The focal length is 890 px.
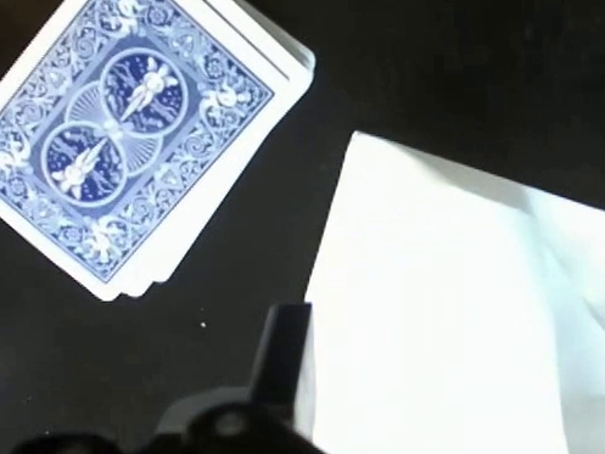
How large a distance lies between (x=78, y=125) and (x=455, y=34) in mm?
109

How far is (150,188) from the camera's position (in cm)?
26.2

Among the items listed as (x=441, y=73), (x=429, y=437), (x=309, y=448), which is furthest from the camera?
(x=429, y=437)

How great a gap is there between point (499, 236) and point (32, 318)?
152mm

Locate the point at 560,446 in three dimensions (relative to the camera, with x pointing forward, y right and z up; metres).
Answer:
(0.250, 0.074, -0.063)

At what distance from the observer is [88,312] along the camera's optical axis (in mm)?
295

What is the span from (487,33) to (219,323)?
0.12 m

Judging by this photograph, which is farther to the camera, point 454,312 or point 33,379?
point 33,379

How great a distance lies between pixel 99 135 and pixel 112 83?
0.02 m

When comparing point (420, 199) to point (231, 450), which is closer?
point (231, 450)

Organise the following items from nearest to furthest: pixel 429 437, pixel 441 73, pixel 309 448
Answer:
pixel 309 448 < pixel 441 73 < pixel 429 437

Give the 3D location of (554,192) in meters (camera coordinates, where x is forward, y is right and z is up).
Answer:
(0.256, 0.074, 0.010)

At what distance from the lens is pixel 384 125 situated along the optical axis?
0.26m

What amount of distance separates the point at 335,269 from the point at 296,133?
43 millimetres

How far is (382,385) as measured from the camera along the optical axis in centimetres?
28.2

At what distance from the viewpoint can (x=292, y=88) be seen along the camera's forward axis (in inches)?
9.75

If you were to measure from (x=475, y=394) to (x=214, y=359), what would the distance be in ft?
0.28

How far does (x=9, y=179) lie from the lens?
0.27 metres

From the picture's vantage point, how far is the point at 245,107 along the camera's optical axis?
0.25 meters

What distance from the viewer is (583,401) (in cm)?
27.3

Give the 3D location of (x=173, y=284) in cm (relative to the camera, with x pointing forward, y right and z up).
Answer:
(28.6, -4.0, -1.8)

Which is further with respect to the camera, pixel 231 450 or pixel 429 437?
pixel 429 437

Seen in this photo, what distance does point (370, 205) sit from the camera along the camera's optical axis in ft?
0.87
